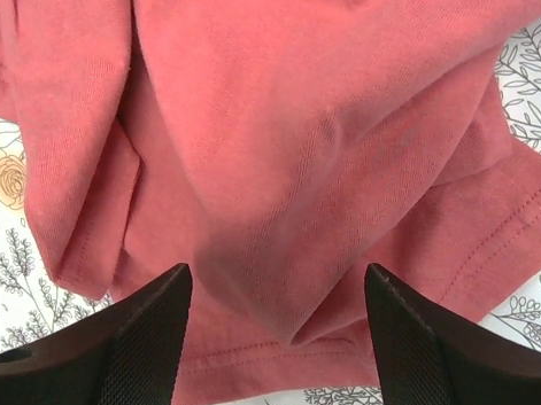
Is the spot at pixel (432,344) less than 2.2 inches out from the lens? True or false?
=> False
Estimate the distance that separates the spot at pixel (432,344) and the spot at pixel (161,76).
=> 4.7 inches
Which one is more in the foreground, the spot at pixel (376,215) or the spot at pixel (495,335)?
=> The spot at pixel (495,335)
Camera distance of the spot at pixel (161,76)?
=> 6.0 inches
How far does the spot at pixel (32,29) lie from the point of view of this shot?
=> 6.4 inches
how far away is the spot at pixel (195,26) from the camera in this shot
=> 6.0 inches
Estimate how far from the lens the spot at pixel (226,64) is.
=> 6.0 inches
